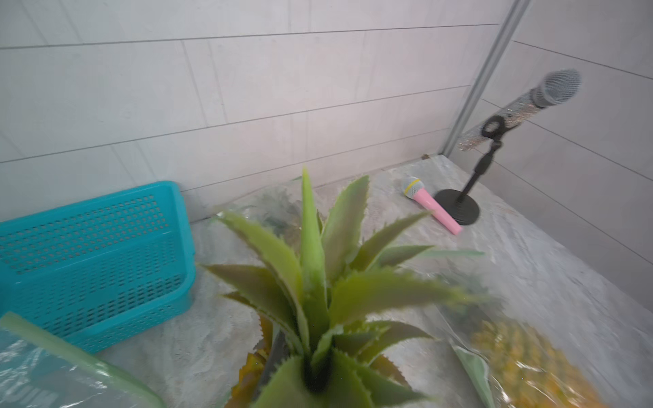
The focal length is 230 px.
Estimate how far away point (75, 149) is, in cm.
37.7
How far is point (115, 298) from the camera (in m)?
0.400
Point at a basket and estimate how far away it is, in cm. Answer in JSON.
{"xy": [98, 267], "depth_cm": 43.5}
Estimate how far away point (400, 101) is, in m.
0.587
